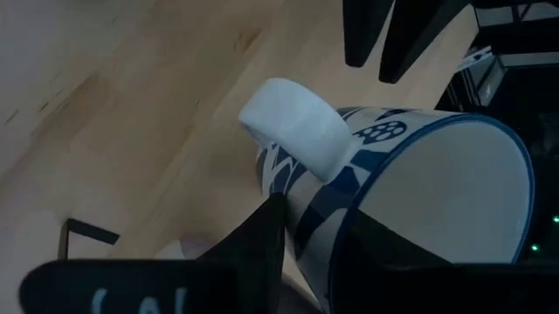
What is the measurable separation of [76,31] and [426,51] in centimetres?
31.7

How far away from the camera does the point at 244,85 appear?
0.174 metres

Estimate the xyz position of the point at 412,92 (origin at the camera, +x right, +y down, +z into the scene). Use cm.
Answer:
(13.0, -6.8, 27.9)

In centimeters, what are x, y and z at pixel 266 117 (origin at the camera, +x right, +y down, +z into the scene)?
(-0.5, -1.4, 9.2)

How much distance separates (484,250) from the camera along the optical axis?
4.61 inches

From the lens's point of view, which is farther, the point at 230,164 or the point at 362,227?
the point at 230,164

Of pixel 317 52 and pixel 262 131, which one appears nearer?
pixel 262 131

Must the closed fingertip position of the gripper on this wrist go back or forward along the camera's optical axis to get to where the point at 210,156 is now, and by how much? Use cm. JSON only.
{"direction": "forward", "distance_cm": 6.3}

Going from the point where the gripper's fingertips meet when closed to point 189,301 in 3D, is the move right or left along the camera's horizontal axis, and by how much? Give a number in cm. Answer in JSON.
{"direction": "left", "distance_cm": 2.2}

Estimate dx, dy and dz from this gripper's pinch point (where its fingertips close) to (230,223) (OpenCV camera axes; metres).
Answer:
(-0.045, 0.025, 0.085)

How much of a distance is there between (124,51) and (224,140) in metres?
0.159

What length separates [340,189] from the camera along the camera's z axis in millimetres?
80

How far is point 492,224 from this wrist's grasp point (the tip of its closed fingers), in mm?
77

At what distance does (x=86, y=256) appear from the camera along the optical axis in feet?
0.917

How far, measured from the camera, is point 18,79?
0.220m

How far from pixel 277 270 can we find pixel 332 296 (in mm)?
17

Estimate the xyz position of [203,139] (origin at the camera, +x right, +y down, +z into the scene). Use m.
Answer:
(-0.046, -0.012, 0.168)

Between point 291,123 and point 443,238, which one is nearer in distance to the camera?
point 291,123

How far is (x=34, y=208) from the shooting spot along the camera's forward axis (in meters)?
0.246

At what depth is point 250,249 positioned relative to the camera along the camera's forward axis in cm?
6.4

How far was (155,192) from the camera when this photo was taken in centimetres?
16.2

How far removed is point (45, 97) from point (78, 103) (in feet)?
0.072

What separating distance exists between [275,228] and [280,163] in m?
0.041

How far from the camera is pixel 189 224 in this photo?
0.575 ft

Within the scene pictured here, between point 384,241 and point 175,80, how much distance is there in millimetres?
275

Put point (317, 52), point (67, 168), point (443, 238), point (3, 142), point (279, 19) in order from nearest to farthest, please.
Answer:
point (443, 238) < point (279, 19) < point (317, 52) < point (3, 142) < point (67, 168)

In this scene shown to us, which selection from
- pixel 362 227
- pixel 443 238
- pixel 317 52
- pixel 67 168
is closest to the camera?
pixel 362 227
